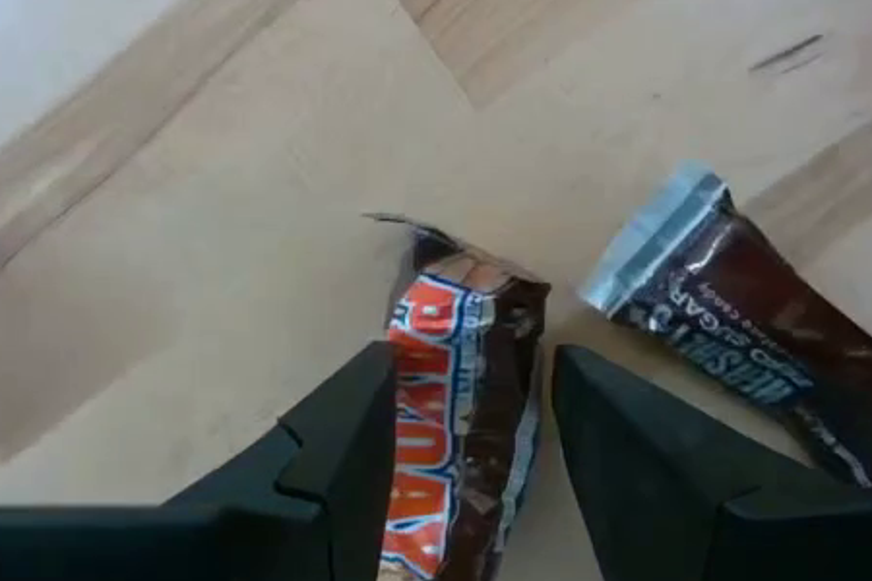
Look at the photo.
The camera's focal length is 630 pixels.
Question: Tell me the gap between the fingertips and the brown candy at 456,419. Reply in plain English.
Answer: Measured at the fingertips, my distance to the brown candy at 456,419 is 1.0 cm.

